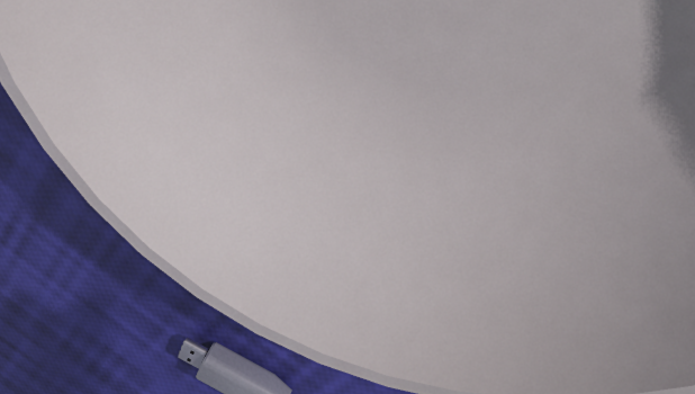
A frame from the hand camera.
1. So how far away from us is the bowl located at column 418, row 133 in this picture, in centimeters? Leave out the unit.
15.2
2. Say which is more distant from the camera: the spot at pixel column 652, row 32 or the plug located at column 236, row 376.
plug located at column 236, row 376
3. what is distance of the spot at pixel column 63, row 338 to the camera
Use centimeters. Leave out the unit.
23.7
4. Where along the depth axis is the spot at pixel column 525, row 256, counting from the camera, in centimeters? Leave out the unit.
14.7
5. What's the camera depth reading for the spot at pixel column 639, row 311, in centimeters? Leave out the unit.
13.6
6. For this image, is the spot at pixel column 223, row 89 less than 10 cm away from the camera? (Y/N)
N
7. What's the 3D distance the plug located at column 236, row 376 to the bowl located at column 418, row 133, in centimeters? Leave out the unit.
9.2
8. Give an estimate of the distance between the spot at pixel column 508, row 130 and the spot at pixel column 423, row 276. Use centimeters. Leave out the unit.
3.1
